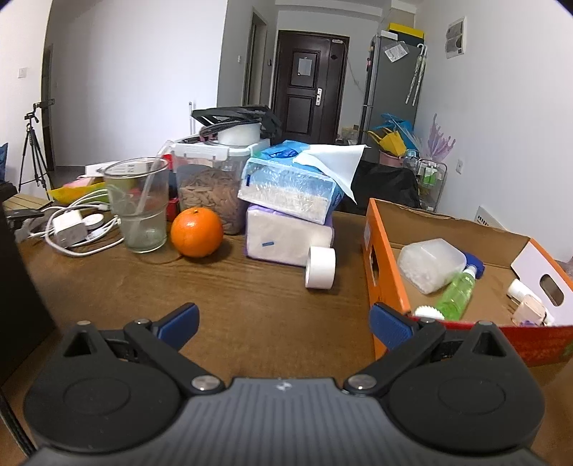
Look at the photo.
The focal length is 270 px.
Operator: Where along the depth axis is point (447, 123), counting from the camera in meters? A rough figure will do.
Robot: 1.68
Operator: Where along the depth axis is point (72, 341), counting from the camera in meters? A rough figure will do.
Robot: 0.07
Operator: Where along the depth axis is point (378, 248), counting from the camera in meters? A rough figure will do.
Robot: 0.27
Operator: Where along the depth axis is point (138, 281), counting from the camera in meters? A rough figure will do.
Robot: 0.27
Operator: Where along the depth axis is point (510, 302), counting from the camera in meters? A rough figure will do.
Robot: 0.28
